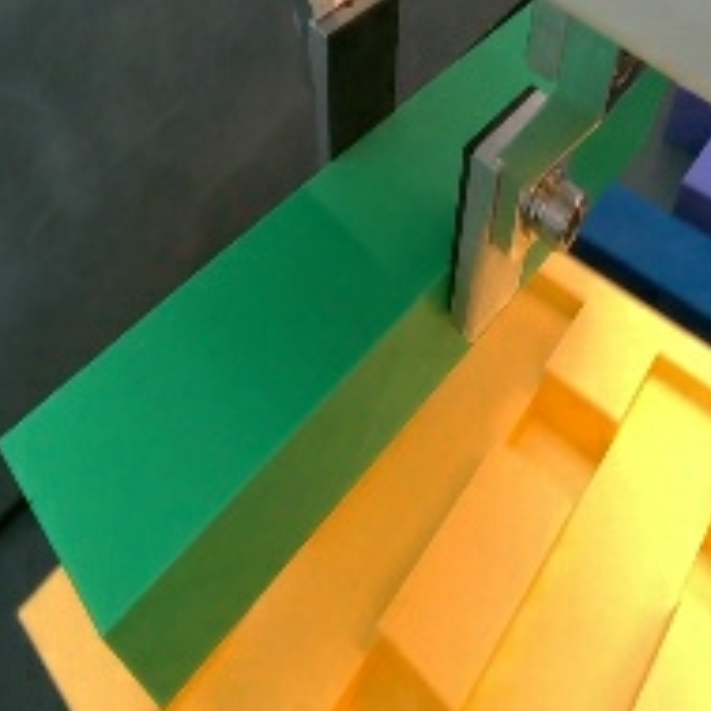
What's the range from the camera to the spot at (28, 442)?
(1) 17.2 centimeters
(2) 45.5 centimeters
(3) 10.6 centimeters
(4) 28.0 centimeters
3
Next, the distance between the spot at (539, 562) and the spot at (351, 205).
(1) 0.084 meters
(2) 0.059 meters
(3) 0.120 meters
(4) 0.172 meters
3
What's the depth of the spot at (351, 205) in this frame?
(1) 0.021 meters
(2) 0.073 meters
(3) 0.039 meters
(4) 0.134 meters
4
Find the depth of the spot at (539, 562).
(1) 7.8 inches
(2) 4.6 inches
1
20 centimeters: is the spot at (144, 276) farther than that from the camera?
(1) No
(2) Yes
2
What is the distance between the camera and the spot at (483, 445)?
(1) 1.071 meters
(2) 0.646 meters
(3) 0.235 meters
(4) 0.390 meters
3
